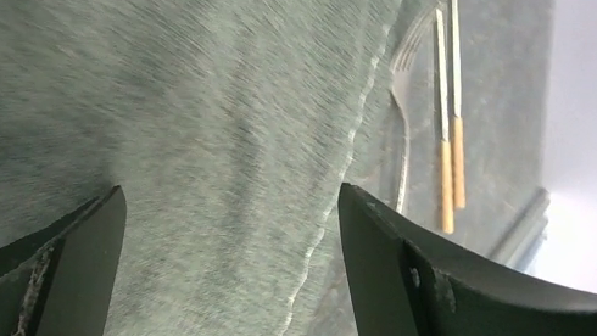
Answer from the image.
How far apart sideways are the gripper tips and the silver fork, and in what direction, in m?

0.108 to the right

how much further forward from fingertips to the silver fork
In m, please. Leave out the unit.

0.150

